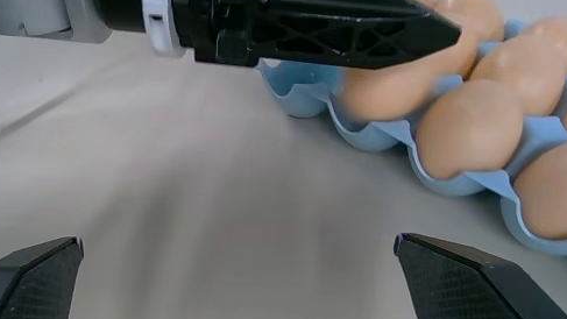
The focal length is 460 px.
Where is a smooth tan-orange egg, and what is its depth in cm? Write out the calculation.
Position in the image: (525, 62)
Endpoints: (493, 50), (561, 93)
Span in pixels = √((561 - 493)² + (93 - 50)²) = 80 px
Real span ≈ 3.8 cm
Distance from the camera = focal length × real span / span in pixels = 460 × 3.8 / 80 = 21.9 cm
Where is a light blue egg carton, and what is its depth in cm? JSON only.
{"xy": [303, 86], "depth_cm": 24.4}
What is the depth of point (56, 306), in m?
0.087
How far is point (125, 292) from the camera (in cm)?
19.3
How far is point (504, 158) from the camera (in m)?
0.201
